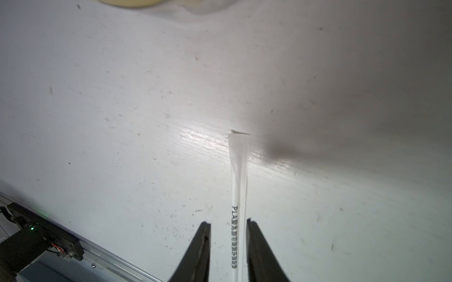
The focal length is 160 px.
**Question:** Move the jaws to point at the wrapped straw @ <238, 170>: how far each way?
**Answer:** right: 0.009 m, up: 0.010 m

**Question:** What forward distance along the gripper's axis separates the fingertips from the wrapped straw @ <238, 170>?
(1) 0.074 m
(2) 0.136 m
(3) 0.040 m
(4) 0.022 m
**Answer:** 3

